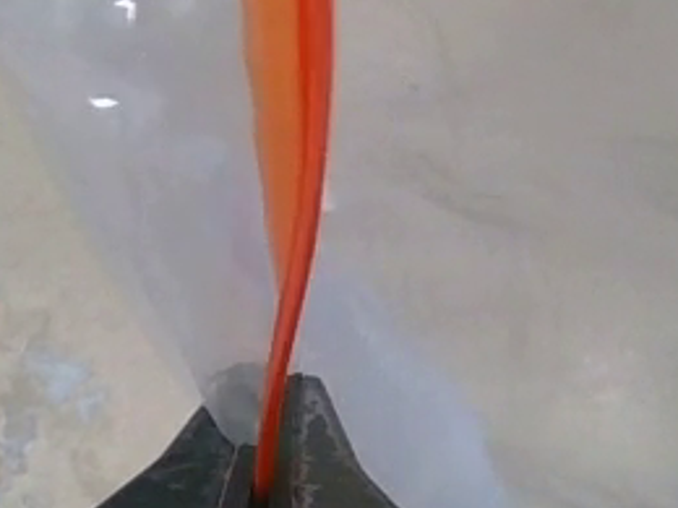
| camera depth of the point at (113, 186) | 352 mm. |
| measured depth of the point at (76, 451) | 378 mm. |
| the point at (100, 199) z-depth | 358 mm. |
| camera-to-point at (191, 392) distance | 361 mm. |
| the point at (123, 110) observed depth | 339 mm. |
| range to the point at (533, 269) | 324 mm. |
